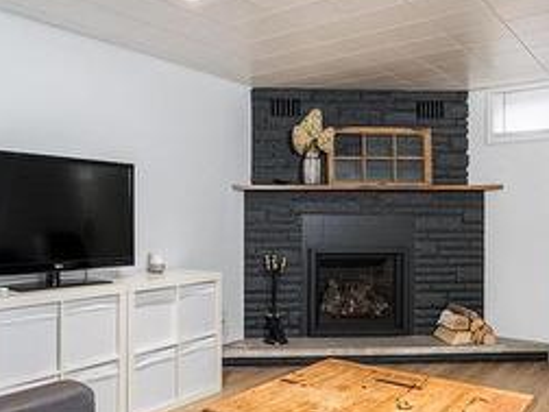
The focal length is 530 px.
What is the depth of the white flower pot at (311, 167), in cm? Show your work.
Endpoints: (311, 150), (311, 185)
Physical size ≈ 28.2 cm
Size in the image = 185 − 150 = 35 px
Distance = focal length × physical size ÷ size in the image = 530 × 28.2 ÷ 35 = 427.0 cm
